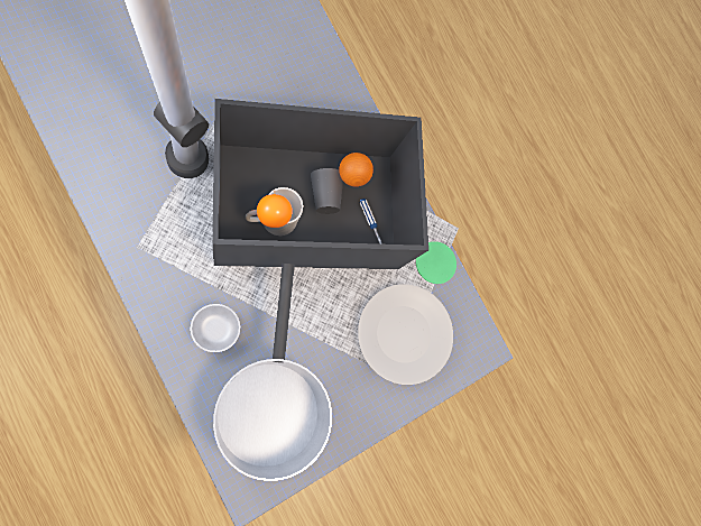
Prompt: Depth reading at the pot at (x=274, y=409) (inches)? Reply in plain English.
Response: The estimated depth of the pot at (x=274, y=409) from the camera is 39 inches.

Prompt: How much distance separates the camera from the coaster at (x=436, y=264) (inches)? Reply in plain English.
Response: The camera is separated from the coaster at (x=436, y=264) by 44 inches.

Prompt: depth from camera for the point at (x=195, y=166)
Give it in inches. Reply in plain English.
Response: The image puts the point at (x=195, y=166) at a depth of 40 inches.

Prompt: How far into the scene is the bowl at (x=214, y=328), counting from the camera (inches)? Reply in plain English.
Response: Relative to the camera, the bowl at (x=214, y=328) sits at a depth of 39 inches.

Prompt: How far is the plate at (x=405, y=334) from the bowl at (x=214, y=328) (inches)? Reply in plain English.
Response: Measured in 3D, the distance from the plate at (x=405, y=334) to the bowl at (x=214, y=328) is 15 inches.

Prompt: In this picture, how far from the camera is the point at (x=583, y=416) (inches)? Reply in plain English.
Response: In camera coordinates, the point at (x=583, y=416) has a depth of 71 inches.

